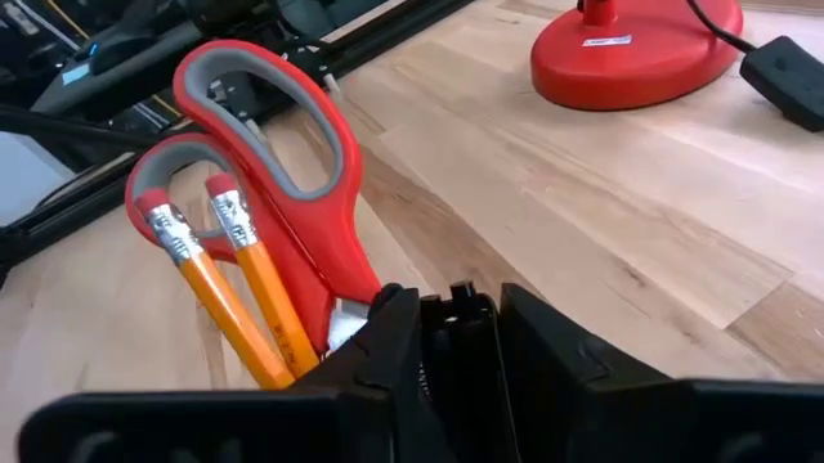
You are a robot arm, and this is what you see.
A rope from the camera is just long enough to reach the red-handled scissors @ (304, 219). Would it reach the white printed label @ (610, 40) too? no
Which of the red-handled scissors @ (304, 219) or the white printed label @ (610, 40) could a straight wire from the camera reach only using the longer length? the white printed label
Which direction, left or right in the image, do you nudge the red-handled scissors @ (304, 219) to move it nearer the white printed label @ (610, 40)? right
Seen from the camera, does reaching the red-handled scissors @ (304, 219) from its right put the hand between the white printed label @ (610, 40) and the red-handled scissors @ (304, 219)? yes
